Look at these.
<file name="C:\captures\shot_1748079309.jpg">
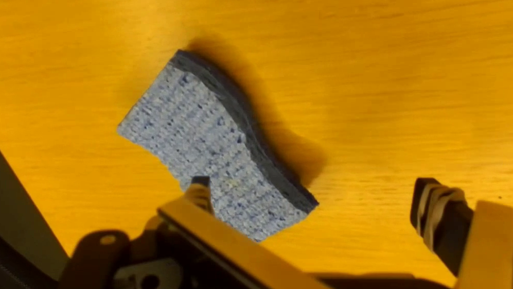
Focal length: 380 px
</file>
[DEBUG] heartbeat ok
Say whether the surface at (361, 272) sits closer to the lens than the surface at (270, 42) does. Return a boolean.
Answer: False
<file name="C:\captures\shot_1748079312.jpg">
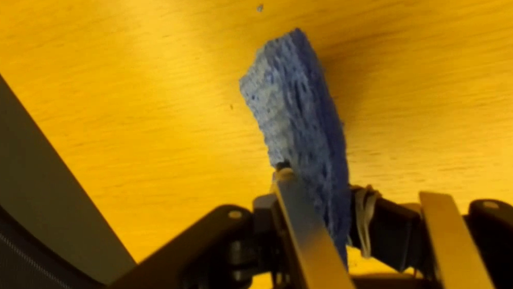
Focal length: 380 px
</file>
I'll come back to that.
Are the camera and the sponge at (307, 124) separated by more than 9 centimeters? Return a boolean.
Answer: True
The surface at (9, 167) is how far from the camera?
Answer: 45.3 centimeters
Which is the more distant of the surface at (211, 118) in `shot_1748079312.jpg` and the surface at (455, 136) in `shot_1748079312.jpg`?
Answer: The surface at (211, 118) in `shot_1748079312.jpg`
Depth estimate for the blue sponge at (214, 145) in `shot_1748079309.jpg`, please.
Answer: 20.4 centimeters
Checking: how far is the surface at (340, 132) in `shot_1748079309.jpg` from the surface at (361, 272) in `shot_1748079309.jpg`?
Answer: 10.4 centimeters
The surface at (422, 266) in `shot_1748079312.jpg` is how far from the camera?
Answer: 9.1 centimeters
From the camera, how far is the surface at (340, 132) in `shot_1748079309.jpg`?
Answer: 20.2 centimeters
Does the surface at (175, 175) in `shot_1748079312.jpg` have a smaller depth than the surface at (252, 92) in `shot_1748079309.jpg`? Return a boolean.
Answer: False
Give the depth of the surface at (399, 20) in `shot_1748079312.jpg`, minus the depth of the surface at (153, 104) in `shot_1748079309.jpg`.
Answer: -2.8 centimeters
